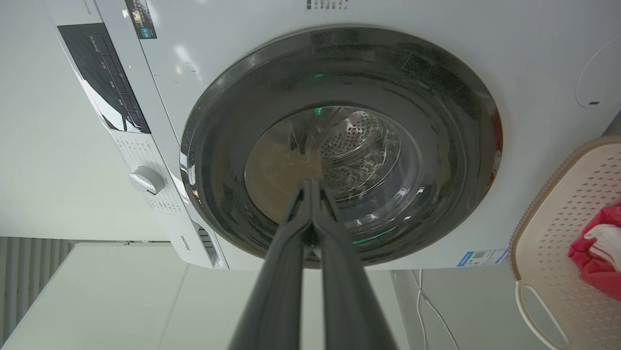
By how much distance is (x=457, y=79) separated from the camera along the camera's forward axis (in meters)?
0.29

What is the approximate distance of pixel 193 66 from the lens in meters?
0.31

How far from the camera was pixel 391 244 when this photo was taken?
49.4 cm

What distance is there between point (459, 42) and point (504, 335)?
0.79m

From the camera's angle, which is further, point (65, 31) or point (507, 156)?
point (507, 156)

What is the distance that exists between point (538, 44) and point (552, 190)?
0.745 feet

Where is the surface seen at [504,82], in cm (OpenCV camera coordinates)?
(28.0, -12.8, 32.8)

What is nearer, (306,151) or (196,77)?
(196,77)

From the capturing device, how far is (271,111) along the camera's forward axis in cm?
30.1

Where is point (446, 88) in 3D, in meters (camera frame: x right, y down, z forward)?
(0.175, -0.107, 0.296)

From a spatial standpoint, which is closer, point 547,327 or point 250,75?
point 250,75

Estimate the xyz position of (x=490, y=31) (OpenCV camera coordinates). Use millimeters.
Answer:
(231, -178, 288)

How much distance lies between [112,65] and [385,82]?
0.37 meters

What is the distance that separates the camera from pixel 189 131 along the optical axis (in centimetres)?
31.3

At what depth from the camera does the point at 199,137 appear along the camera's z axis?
1.046ft

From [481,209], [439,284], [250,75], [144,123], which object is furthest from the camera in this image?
[439,284]

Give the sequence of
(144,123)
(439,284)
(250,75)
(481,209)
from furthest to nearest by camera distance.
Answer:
1. (439,284)
2. (481,209)
3. (144,123)
4. (250,75)

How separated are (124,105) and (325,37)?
1.045ft

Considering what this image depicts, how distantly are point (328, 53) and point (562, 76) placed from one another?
1.172 feet

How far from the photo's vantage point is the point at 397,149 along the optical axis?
394mm

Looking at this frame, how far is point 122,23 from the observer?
29.0cm

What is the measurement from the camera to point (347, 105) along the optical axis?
1.014 feet

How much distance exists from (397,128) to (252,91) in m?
0.21
